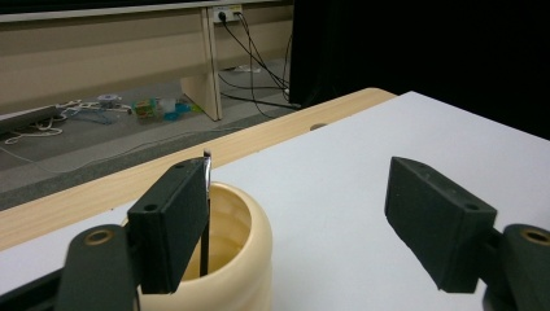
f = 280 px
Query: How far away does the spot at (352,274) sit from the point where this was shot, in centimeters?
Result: about 26.2 cm
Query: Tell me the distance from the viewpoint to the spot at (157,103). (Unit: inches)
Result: about 71.0 in
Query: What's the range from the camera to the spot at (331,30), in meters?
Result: about 1.306 m
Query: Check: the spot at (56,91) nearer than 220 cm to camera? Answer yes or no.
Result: yes
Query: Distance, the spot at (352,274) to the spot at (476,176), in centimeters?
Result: about 25.0 cm
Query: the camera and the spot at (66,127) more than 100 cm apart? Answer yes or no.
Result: yes
